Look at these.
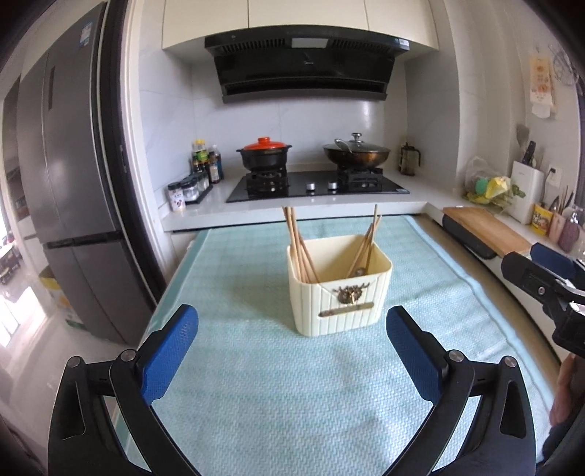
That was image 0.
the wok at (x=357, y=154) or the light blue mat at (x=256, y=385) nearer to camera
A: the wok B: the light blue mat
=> B
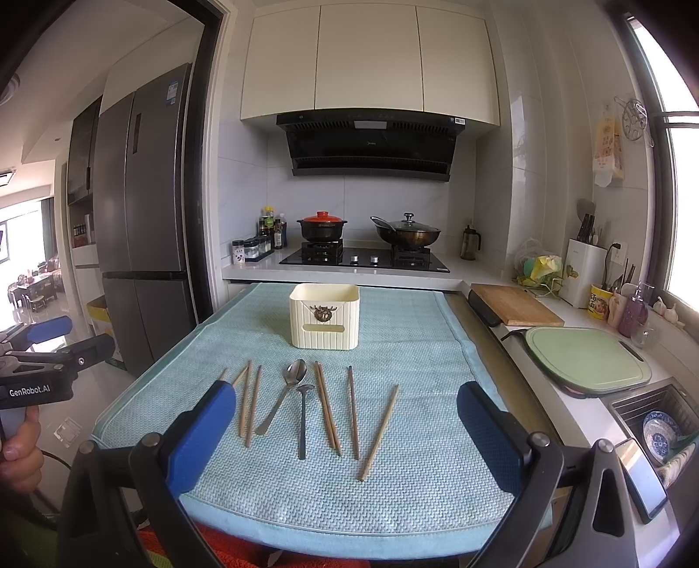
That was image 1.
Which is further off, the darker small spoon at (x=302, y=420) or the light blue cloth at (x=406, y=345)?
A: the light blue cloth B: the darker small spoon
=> A
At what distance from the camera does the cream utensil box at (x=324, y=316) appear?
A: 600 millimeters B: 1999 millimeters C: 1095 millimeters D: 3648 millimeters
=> A
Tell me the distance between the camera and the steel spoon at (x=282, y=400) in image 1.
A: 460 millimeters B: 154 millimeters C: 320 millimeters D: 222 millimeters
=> A
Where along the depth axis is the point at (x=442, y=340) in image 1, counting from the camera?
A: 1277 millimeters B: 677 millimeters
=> B
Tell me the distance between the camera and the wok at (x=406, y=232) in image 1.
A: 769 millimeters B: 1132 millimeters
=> B
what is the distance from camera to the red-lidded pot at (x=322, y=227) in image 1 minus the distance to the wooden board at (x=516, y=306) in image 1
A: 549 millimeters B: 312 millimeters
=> A
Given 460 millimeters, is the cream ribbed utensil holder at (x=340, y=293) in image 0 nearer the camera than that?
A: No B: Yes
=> B
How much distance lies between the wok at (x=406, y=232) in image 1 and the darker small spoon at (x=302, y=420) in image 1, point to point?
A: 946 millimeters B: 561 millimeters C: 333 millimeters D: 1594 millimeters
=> A
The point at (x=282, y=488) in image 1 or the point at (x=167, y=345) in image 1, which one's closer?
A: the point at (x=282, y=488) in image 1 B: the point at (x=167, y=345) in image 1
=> A
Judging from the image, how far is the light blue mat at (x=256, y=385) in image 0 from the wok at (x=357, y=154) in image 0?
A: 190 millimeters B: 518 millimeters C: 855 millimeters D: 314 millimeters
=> C
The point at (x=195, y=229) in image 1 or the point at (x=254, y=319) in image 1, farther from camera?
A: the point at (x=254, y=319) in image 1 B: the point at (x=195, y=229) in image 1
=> B
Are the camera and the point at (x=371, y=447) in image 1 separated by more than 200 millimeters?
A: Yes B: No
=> A
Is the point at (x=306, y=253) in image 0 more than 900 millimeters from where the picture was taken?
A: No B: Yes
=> A
